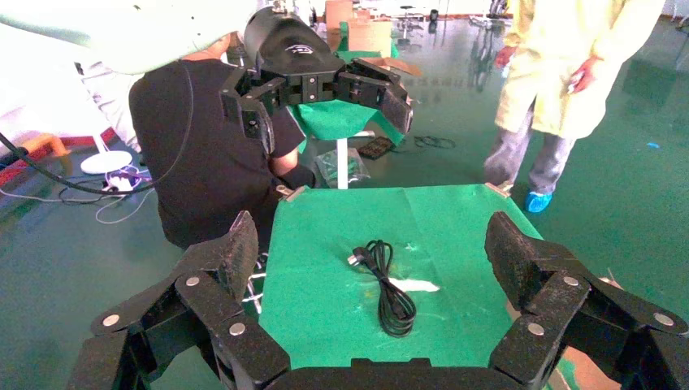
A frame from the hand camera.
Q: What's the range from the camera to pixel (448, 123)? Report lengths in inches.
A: 125.1
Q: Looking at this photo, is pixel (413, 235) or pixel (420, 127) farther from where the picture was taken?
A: pixel (420, 127)
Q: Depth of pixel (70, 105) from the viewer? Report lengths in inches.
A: 104.4
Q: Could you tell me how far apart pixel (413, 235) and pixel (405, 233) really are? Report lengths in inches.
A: 0.7
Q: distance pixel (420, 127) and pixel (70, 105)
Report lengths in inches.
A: 109.3
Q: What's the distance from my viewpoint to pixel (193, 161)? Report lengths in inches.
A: 37.0
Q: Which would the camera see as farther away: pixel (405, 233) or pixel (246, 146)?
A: pixel (246, 146)
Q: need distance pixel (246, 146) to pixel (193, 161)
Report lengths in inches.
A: 5.6
